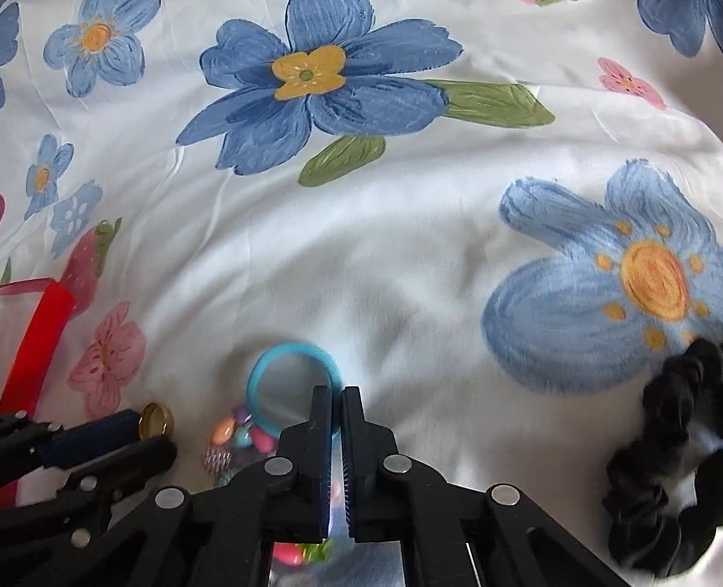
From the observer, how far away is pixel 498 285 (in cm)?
13.5

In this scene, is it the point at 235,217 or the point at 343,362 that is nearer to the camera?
the point at 343,362

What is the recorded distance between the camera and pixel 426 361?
12.0cm

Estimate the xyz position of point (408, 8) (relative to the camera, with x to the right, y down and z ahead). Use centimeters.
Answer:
(5.7, -29.8, 27.7)

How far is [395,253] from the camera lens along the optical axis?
156 mm

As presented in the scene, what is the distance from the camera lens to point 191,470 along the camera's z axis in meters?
0.12

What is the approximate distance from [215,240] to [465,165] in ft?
0.48

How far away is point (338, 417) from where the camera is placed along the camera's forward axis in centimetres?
11.5

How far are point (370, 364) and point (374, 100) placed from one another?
211 millimetres

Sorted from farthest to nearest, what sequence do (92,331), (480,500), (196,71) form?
(196,71) → (92,331) → (480,500)

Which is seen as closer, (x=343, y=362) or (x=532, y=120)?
(x=343, y=362)

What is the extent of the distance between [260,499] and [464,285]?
109 mm

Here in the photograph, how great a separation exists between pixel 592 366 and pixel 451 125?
0.17m

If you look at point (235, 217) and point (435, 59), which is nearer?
point (235, 217)

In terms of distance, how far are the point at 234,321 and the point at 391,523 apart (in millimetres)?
117

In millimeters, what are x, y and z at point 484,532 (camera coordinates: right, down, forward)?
(29, 52, 62)

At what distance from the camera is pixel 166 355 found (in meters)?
0.16

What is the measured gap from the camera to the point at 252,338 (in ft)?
0.48

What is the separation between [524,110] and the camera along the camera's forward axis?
20.6 cm

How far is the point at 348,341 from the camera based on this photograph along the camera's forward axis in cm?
13.4

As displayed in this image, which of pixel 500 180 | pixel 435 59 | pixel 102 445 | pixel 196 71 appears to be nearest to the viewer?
pixel 102 445

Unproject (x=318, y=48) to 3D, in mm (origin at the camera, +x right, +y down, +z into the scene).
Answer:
(-37, -245, 287)

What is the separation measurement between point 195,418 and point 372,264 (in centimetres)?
10.4
